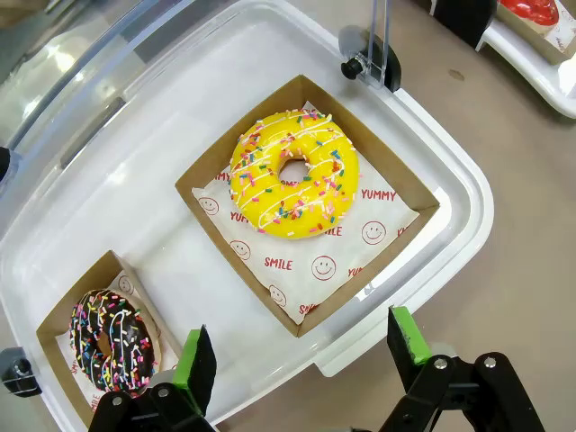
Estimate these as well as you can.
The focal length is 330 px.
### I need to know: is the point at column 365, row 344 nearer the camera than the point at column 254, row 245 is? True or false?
True.

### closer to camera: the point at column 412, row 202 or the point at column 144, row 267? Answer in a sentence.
The nearer one is the point at column 412, row 202.

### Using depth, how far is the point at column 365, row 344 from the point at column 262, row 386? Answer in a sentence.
The distance is about 8.2 centimeters.

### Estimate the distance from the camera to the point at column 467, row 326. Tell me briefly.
Close to 21.7 centimeters.

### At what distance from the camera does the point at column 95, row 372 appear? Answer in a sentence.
It's 21.7 centimeters away.

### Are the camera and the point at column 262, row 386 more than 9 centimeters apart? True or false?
True.

